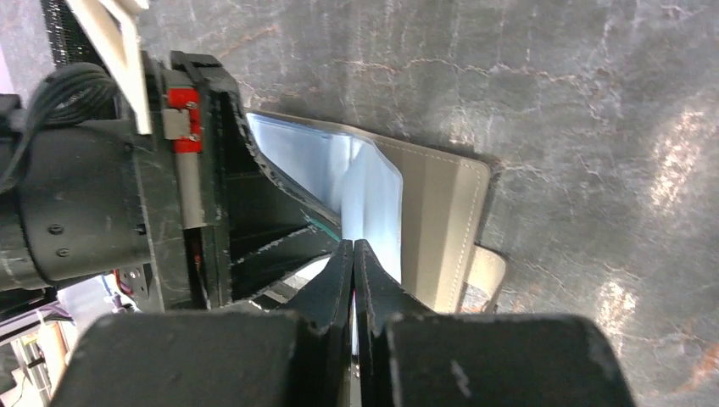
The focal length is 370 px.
depth of the surface at (169, 136)
I need it in cm. Just the number. Answer: 10.8
Find out if the surface at (331, 189) is farther than 40 cm from the camera Answer: no
The surface at (567, 254) is how far from the camera, in cm? Just the number. Answer: 15.4
Between the surface at (466, 36) and the surface at (654, 144), which is nearer the lens? Answer: surface at (654, 144)
Where along the depth axis is the surface at (648, 260), counting from the camera, in cm? Just the number. Answer: 13.8
Distance of the surface at (592, 176) from the lens, in cm? Just the number. Answer: 14.1
How far is the surface at (331, 189) away from the surface at (648, 260), in cm? Just the number. Answer: 14.8
Based on this photo, what's the distance between the surface at (466, 36) and the surface at (169, 136), in cm? Just the number. Answer: 12.3
